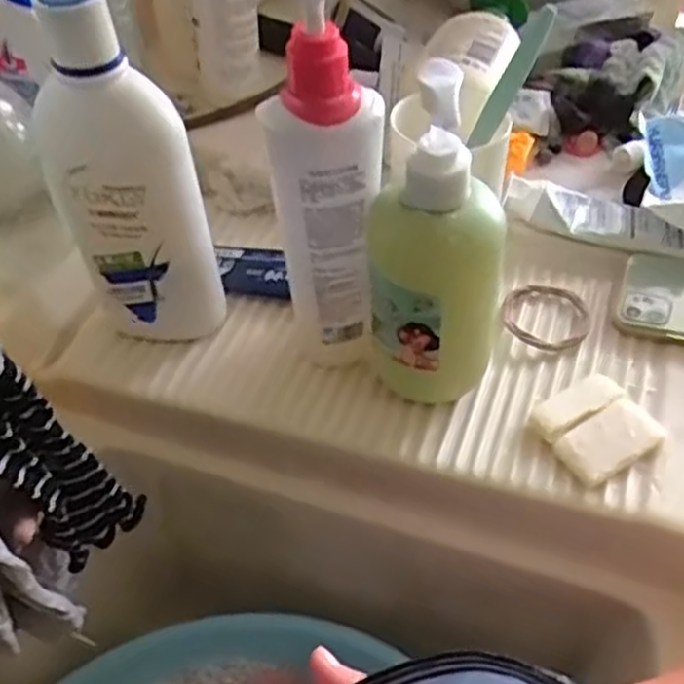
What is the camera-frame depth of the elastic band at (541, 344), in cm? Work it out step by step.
Edges: (500, 318), (590, 318)
True size parallel to the image plane ≈ 5.9 cm
Size in pixels = 590 - 500 = 90 px
Focal length ≈ 760 px
Depth = focal length * true size / size in pixels = 760 * 5.9 / 90 = 49.8 cm
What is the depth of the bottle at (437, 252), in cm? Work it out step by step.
Edges: (435, 59), (435, 404)
True size parallel to the image plane ≈ 17.5 cm
Size in pixels = 404 - 59 = 345 px
Depth = focal length * true size / size in pixels = 760 * 17.5 / 345 = 38.6 cm
